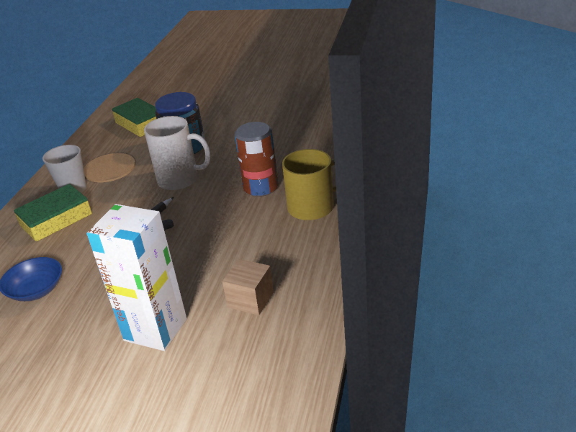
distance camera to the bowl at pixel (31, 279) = 1.06 m
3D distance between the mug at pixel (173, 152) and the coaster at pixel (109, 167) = 0.20 m
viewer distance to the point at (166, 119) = 1.24 m
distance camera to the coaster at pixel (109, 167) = 1.32 m
